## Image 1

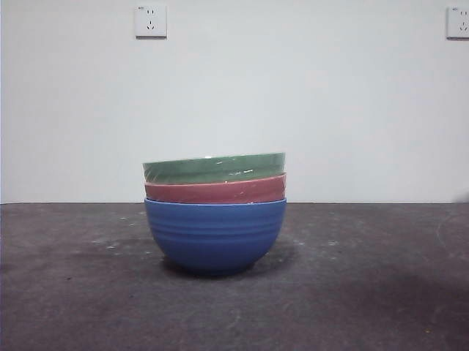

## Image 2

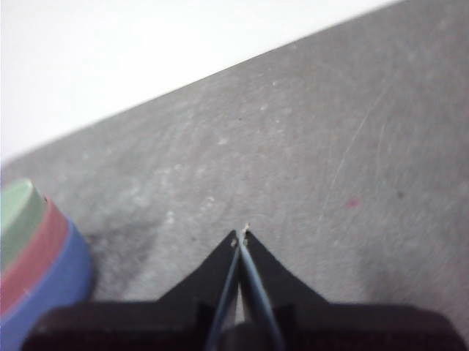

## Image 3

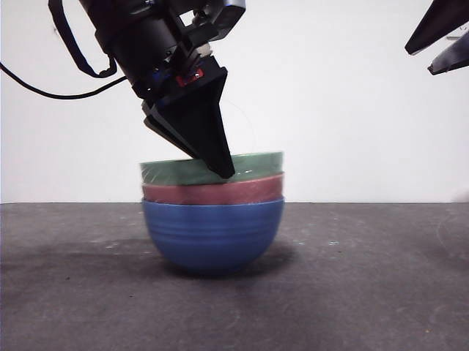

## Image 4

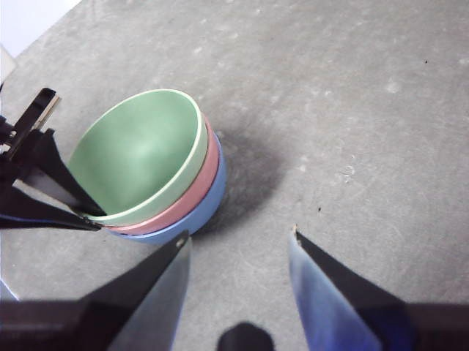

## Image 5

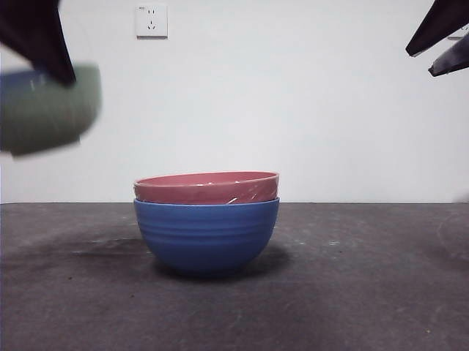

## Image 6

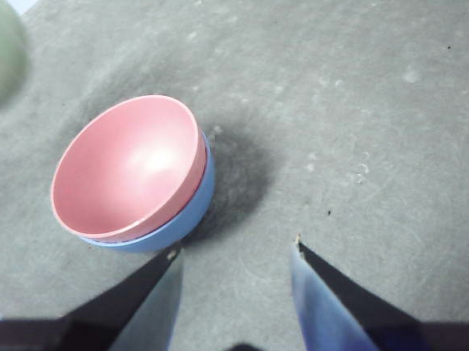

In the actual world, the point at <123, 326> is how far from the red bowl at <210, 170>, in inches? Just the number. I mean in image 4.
9.3

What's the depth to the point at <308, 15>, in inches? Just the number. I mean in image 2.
26.9

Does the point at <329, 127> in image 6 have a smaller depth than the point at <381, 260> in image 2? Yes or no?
no

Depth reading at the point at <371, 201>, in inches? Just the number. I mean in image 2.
10.8

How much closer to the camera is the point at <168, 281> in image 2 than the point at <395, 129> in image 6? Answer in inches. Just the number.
2.5

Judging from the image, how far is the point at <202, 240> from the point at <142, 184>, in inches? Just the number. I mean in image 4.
3.9

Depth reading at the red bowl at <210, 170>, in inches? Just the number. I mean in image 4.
12.0

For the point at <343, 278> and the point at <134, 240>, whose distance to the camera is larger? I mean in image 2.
point at <134, 240>

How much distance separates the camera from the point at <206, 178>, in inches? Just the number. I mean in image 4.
11.8

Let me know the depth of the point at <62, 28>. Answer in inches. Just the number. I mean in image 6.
26.9

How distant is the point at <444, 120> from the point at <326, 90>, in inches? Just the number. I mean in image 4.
5.4

